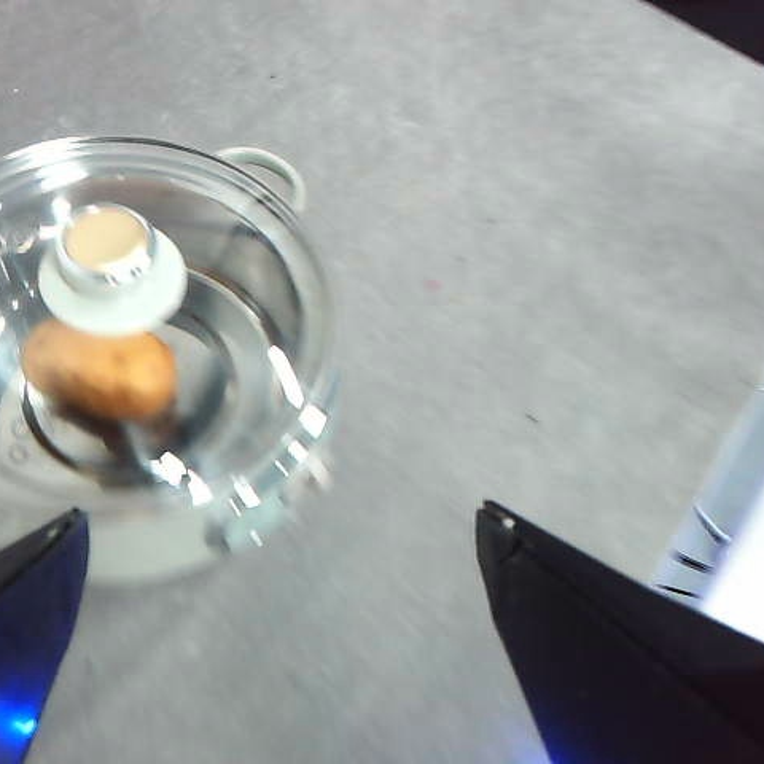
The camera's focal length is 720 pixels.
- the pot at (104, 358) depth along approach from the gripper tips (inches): 10.6
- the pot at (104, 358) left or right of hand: left
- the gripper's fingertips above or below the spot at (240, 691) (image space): above
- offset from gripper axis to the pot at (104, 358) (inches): 3.9 to the left; 2.3 down
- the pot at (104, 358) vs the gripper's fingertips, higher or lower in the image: higher
